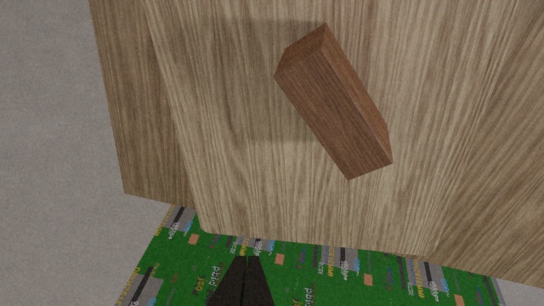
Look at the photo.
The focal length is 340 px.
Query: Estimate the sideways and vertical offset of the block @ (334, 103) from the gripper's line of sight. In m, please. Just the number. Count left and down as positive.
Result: (-0.071, -0.013)
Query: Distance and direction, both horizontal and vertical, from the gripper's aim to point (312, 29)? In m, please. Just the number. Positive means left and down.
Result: (-0.054, -0.073)
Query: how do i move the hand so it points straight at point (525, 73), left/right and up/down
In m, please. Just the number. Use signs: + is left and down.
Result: (-0.277, -0.032)
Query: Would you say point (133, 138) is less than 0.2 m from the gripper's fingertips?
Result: No
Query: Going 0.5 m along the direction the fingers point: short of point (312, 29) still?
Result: No
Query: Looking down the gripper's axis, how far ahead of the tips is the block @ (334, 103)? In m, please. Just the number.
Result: 0.202
